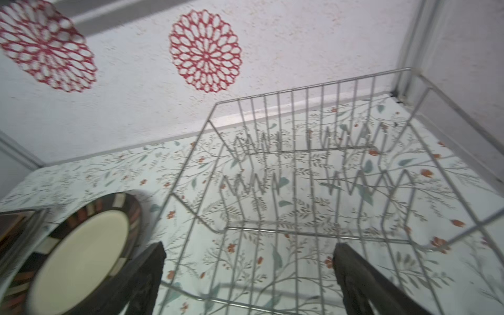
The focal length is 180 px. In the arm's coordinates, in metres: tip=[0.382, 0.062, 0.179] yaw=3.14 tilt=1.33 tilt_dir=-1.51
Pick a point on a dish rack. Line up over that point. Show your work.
Dish rack: pixel (319, 172)
Going straight down, the gripper lands at: (286, 313)
Offset right in the picture ≈ 0.090 m
Offset up in the picture ≈ 0.180 m
Picture right, in the arm's axes = (cos(yaw), sin(yaw)) = (cos(3.14), sin(3.14)) = (-1.000, 0.002)
Picture up, in the arm's axes = (-sin(yaw), cos(yaw)) = (-0.002, -1.000)
Move = offset right · picture right + offset up · picture up = 0.090 · (-1.000, 0.002) + 0.180 · (-0.002, -1.000) = (-0.090, -0.180) m
Target = tip + move = (0.382, 0.062) + (-0.090, -0.180) = (0.292, -0.118) m
Length of the move = √((-0.090)² + (-0.180)²) = 0.201 m
Lined up to begin with (within 0.02 m)? 0.201 ≥ 0.02, so no
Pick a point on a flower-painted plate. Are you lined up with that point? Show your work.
Flower-painted plate: pixel (84, 252)
Going straight down, the gripper lands at: (286, 313)
Offset right in the picture ≈ -0.361 m
Offset up in the picture ≈ 0.100 m
Picture right, in the arm's axes = (cos(yaw), sin(yaw)) = (cos(3.14), sin(3.14)) = (-1.000, 0.002)
Picture up, in the arm's axes = (-sin(yaw), cos(yaw)) = (-0.002, -1.000)
Move = offset right · picture right + offset up · picture up = -0.361 · (-1.000, 0.002) + 0.100 · (-0.002, -1.000) = (0.361, -0.101) m
Target = tip + move = (0.382, 0.062) + (0.361, -0.101) = (0.743, -0.039) m
Length of the move = √(0.361² + (-0.101)²) = 0.375 m
Lined up (within 0.02 m)? 0.375 ≥ 0.02, so no
